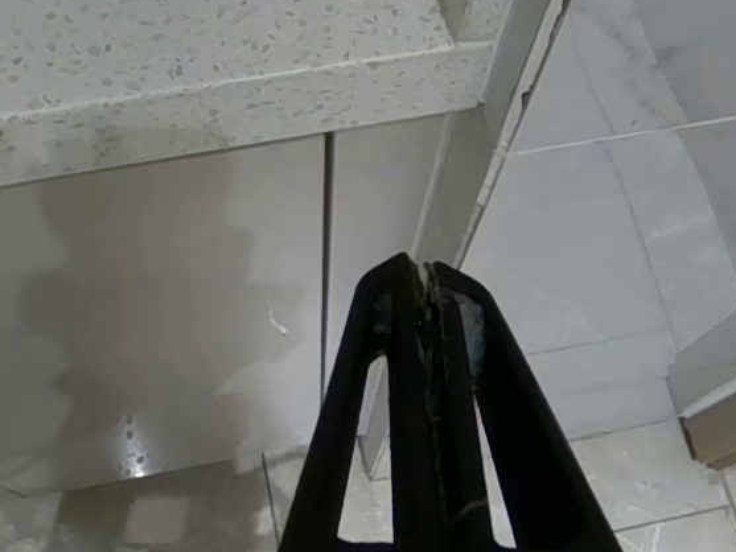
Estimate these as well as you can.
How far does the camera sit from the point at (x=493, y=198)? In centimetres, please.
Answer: 35.2 centimetres
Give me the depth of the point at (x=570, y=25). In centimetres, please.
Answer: 25.2 centimetres
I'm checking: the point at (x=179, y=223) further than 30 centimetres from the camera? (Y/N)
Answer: Y
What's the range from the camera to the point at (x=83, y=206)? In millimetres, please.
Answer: 351 millimetres
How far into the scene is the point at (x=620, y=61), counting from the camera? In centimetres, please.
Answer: 27.6 centimetres
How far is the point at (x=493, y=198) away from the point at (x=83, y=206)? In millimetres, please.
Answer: 169 millimetres
